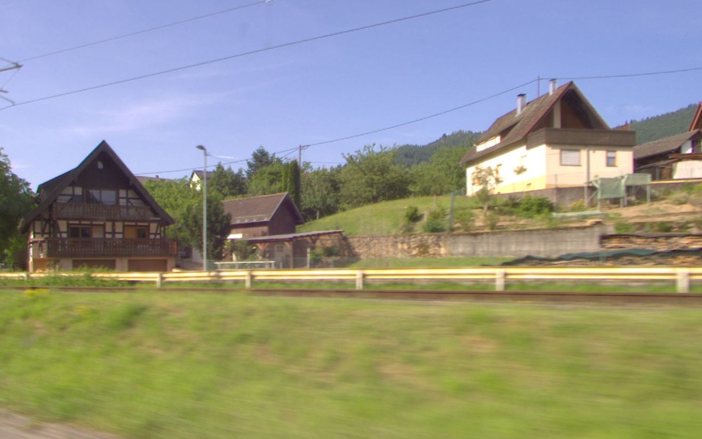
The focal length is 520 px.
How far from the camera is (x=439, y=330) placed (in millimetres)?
5983

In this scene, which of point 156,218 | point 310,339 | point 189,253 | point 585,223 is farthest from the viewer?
point 189,253

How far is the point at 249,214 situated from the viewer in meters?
37.9

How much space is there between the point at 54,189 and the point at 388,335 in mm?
34812

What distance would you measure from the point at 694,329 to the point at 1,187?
48584 mm

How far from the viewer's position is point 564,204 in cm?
3879

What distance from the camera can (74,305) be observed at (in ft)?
27.8

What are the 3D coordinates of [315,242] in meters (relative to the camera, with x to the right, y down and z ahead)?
(-2.34, 1.48, 34.25)

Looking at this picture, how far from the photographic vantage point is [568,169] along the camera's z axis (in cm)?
4843

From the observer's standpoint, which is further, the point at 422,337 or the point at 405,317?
the point at 405,317

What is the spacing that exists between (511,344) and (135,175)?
3639 cm

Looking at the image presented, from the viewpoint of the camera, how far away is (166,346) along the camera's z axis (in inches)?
262

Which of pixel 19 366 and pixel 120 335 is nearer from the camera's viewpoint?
pixel 19 366

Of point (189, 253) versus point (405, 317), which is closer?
point (405, 317)

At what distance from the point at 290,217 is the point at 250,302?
1244 inches

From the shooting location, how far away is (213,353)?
5.98 metres

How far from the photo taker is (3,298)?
31.0 feet

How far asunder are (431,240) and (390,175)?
22554 mm

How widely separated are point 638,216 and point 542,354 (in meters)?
34.8

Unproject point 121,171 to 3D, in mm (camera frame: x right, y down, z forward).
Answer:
(-17355, -3500, 38001)

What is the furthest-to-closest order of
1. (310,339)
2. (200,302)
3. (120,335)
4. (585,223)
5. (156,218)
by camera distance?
(156,218) → (585,223) → (200,302) → (120,335) → (310,339)

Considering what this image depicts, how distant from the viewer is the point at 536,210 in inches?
1533

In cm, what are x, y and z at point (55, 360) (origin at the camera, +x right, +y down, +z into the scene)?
(-367, 167, 602)
